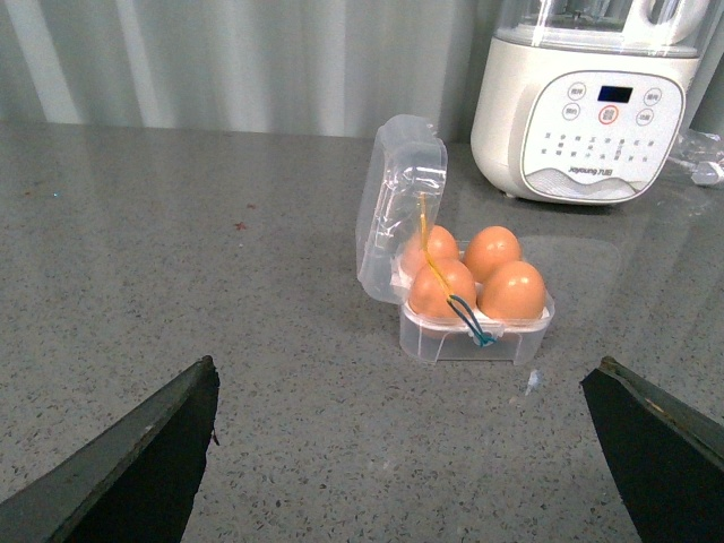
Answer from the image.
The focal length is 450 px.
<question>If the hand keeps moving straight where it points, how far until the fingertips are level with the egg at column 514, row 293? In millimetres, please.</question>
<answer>roughly 157 mm</answer>
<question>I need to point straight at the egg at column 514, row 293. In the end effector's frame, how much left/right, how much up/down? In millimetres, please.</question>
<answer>85 mm to the right / 77 mm down</answer>
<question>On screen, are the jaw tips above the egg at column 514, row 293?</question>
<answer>no</answer>
